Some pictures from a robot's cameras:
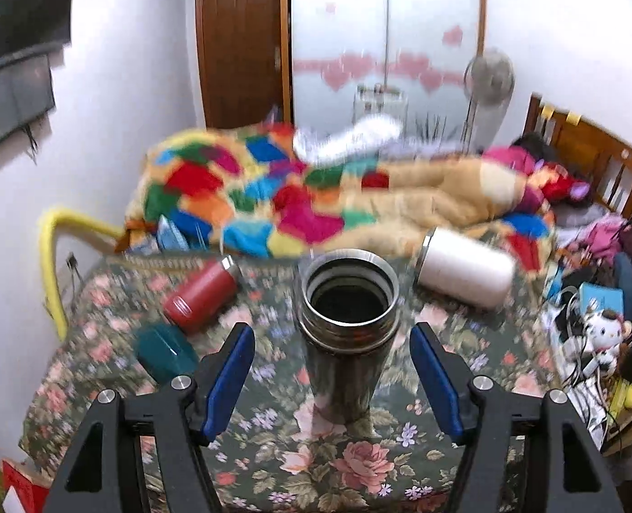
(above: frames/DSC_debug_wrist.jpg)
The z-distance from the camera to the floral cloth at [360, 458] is 23.5 centimetres.
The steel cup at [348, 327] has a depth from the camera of 13.3 centimetres.
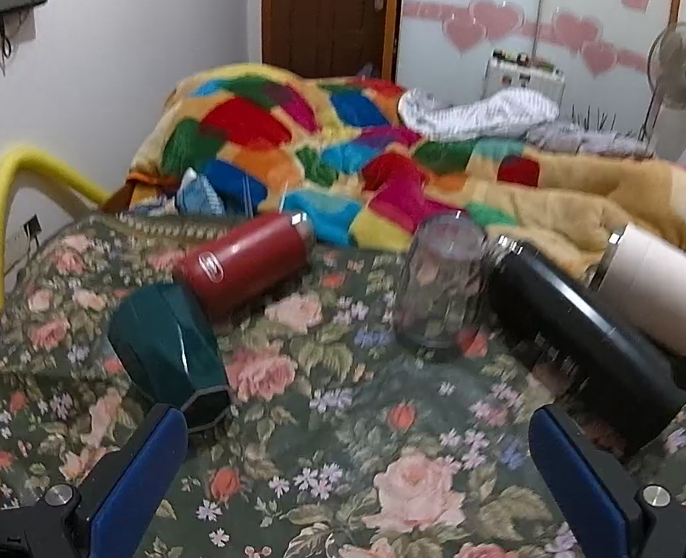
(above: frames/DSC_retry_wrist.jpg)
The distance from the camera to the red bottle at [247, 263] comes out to 32.2 centimetres.
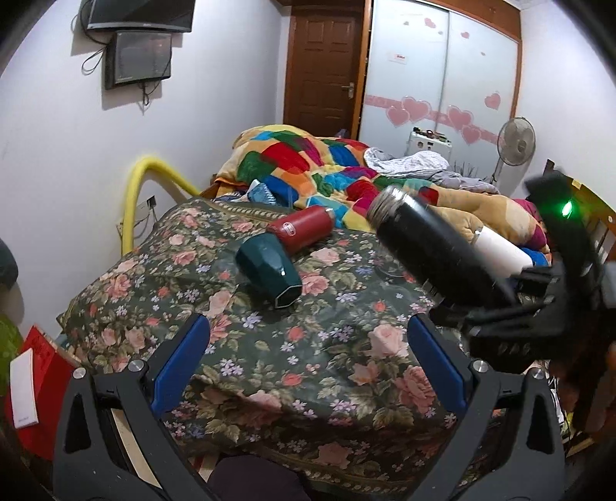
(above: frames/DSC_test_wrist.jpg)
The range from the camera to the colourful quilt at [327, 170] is 93.7 centimetres.
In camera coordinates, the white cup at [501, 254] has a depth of 31.4 centimetres.
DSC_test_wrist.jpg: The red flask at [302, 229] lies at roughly 37.8 centimetres from the camera.
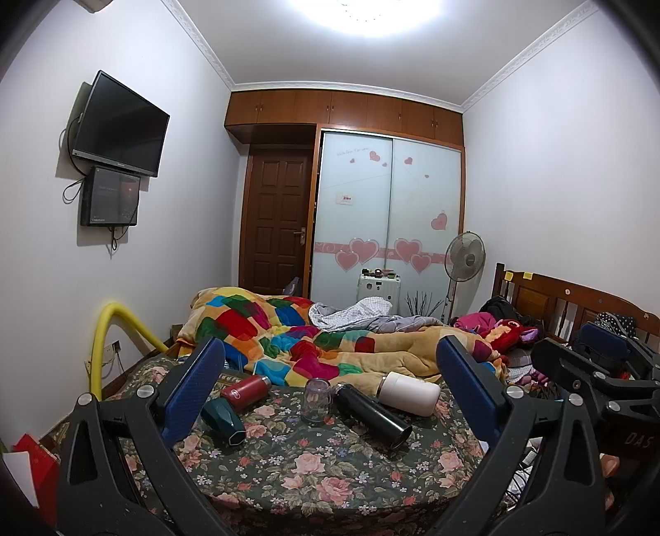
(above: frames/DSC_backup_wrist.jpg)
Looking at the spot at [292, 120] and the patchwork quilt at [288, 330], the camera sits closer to the patchwork quilt at [288, 330].
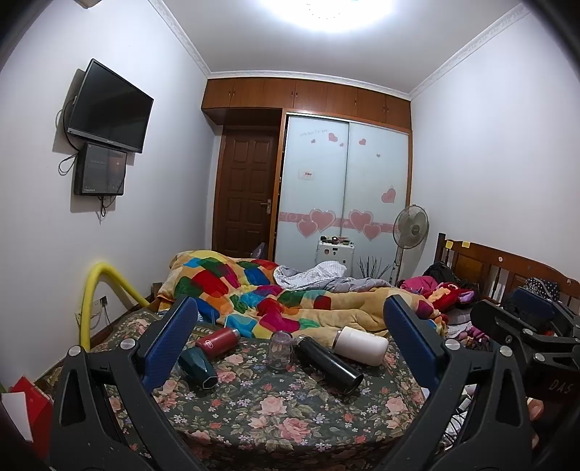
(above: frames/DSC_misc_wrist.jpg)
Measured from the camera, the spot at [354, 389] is 41.1 centimetres away.
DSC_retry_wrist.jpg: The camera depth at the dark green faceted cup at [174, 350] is 23.4 centimetres.
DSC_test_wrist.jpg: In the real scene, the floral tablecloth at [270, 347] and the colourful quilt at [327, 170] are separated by 81.2 centimetres, point to point.
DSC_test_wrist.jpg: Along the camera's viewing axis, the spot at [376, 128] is 191.9 centimetres out.
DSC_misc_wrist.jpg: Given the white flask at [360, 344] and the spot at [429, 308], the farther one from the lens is the spot at [429, 308].
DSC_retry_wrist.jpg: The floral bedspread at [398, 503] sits 21.5 centimetres from the camera.
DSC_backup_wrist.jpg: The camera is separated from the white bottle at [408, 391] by 49.6 centimetres.
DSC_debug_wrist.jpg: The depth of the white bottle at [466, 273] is 33.2 centimetres.
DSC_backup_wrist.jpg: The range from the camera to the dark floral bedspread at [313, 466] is 35.2 centimetres.
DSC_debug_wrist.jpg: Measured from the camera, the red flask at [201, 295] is 35.2 centimetres away.
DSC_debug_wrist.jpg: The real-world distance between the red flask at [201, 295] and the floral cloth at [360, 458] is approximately 28.1 centimetres.
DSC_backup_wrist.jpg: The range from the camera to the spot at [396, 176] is 232.0 centimetres.
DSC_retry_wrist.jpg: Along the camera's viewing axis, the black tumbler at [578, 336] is 25.1 centimetres out.
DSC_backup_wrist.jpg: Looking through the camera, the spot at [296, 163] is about 289.4 centimetres away.
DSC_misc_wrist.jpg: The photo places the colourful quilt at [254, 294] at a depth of 109.0 centimetres.
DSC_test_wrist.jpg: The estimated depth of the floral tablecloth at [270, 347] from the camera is 26.7 centimetres.
